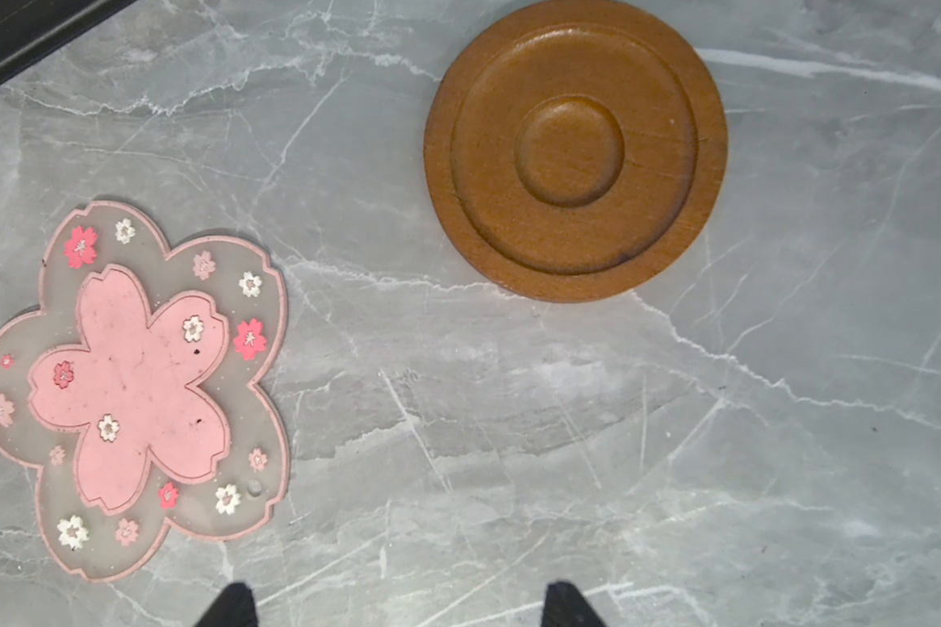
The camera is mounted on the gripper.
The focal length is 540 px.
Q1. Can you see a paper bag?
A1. No

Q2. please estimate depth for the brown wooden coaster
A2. 21.1 centimeters

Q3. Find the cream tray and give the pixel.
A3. Cream tray not found

